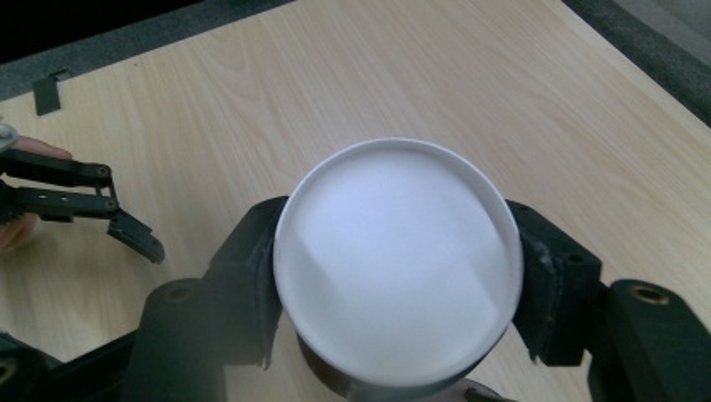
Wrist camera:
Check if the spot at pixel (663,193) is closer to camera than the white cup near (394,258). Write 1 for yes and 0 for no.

0

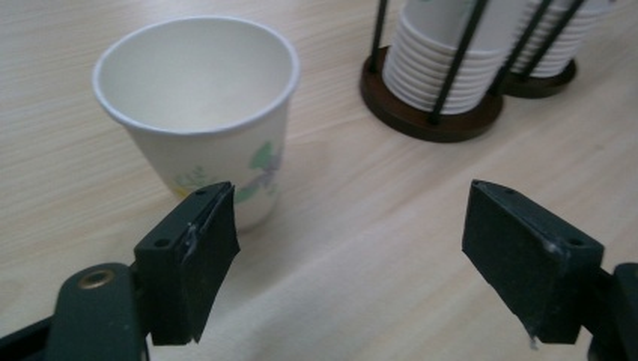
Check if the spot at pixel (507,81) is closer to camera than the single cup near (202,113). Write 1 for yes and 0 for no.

0

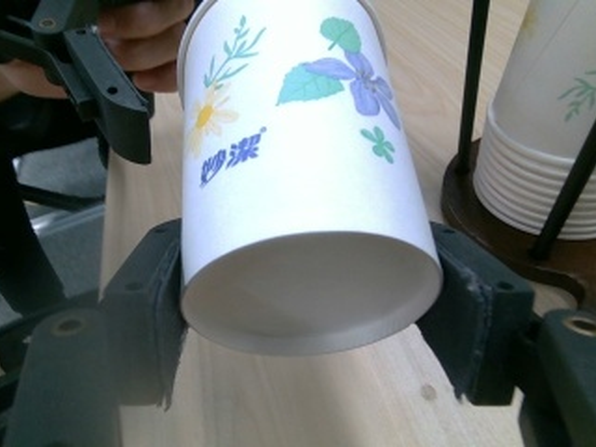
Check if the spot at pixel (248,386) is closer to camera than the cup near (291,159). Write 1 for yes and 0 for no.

0

